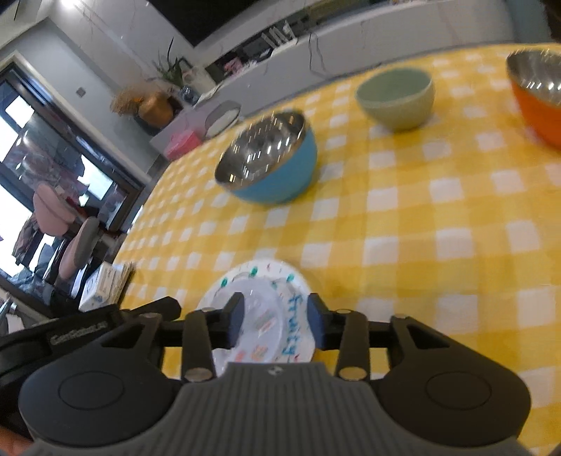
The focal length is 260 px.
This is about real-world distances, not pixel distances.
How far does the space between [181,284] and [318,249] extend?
200mm

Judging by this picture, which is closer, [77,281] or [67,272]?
[67,272]

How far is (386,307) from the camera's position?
176 millimetres

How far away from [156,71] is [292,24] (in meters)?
1.202

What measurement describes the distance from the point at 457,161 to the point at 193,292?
32.7 cm

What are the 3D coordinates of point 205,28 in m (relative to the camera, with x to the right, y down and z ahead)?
(-0.483, -1.395, 1.334)

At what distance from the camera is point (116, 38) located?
1439mm

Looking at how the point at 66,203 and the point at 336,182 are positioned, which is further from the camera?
the point at 66,203

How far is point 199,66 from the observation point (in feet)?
5.522

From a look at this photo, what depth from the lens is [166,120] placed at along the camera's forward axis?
202.7 centimetres

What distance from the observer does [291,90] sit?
1.521m

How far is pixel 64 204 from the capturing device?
121.4cm

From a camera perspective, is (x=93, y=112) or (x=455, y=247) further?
(x=93, y=112)

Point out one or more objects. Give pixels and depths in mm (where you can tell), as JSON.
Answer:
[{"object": "white printed plate", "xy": [261, 317], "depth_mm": 212}, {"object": "pale green bowl", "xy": [396, 98]}]

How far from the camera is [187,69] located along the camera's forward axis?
1716mm

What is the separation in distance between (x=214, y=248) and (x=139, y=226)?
0.354 meters

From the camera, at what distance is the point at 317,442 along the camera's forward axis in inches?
1.45

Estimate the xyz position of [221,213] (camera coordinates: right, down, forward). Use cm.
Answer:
(-8.1, -3.1, 37.8)
